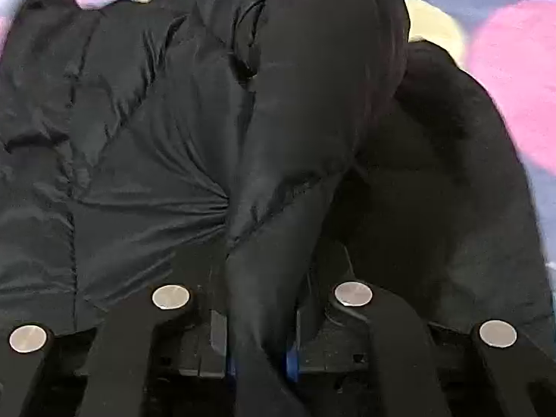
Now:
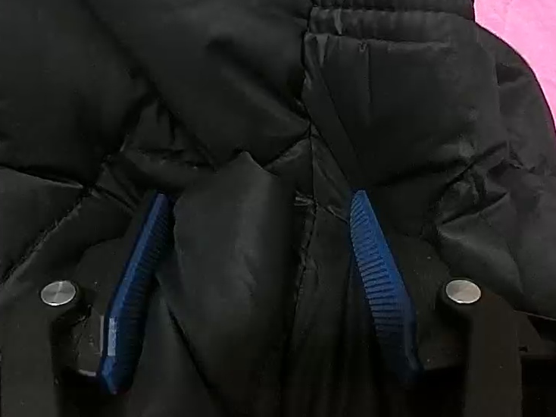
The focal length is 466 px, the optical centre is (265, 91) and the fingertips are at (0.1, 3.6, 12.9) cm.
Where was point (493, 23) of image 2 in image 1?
[509, 51]
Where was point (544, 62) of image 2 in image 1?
[546, 73]
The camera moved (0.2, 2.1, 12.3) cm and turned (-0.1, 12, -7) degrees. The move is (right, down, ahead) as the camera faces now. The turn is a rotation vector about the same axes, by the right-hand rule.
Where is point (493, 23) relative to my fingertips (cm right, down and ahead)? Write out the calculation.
Same point in image 1: (509, 51)
Lens distortion: too large to triangulate
Depth ≈ 20.4 cm
Right of the camera ≈ 11.0 cm
Down from the camera ≈ -3.2 cm
Offset = (right, down, depth) − fingertips = (11.0, -3.2, 20.4) − (0.1, 3.6, 12.9) = (10.9, -6.8, 7.5) cm
Between the fingers? no
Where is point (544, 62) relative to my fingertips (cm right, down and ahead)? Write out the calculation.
Same point in image 1: (546, 73)
Lens distortion: too large to triangulate
Depth ≈ 18.6 cm
Right of the camera ≈ 12.8 cm
Down from the camera ≈ -1.3 cm
Offset = (right, down, depth) − fingertips = (12.8, -1.3, 18.6) − (0.1, 3.6, 12.9) = (12.7, -4.9, 5.7) cm
Between the fingers? no
